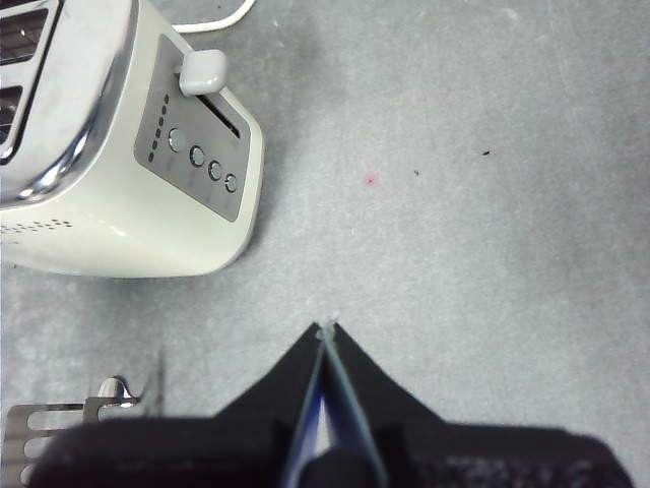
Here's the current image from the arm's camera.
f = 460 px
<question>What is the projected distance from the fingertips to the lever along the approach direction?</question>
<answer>167mm</answer>
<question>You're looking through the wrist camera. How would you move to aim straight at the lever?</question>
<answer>left by 74mm; up by 68mm</answer>
